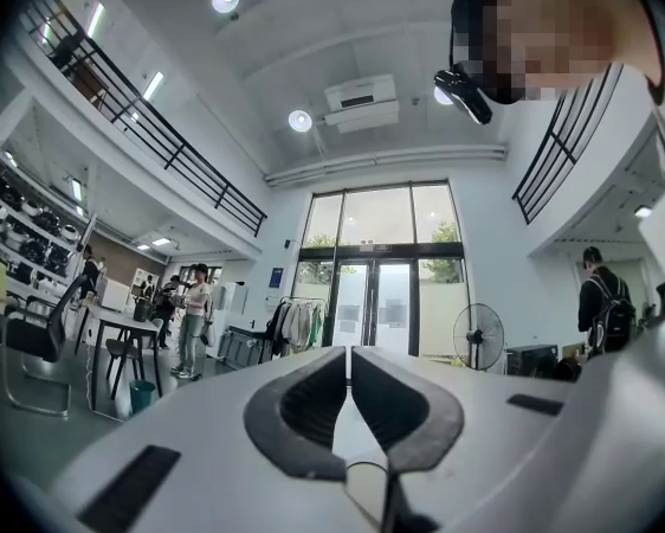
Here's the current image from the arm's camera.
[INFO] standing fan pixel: (481, 336)
